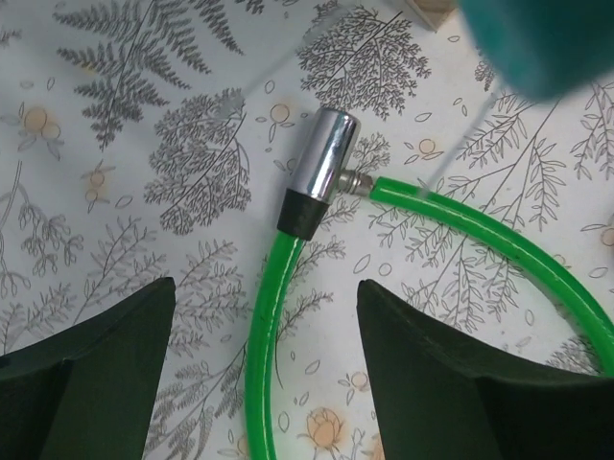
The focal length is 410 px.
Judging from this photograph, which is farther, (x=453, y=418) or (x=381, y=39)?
(x=381, y=39)

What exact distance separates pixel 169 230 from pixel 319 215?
73 millimetres

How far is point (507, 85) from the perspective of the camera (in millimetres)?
202

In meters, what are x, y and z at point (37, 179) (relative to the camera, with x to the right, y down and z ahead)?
(-0.132, -0.025, 0.191)

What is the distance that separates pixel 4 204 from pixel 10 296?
0.05 meters

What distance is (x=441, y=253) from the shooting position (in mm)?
201

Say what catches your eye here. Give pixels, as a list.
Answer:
- green cable lock (271,326)

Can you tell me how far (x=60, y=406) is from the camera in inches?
2.61

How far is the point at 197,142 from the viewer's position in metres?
0.20

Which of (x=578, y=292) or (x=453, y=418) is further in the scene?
(x=578, y=292)

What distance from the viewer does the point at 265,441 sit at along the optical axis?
7.54 inches

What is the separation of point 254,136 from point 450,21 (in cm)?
10.7

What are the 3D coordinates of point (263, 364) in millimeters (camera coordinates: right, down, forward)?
(-20, 62, 189)

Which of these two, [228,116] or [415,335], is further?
[228,116]

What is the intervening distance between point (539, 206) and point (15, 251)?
254 millimetres

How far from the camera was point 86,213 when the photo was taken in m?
0.19

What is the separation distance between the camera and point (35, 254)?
0.628ft

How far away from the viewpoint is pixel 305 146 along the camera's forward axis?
182mm
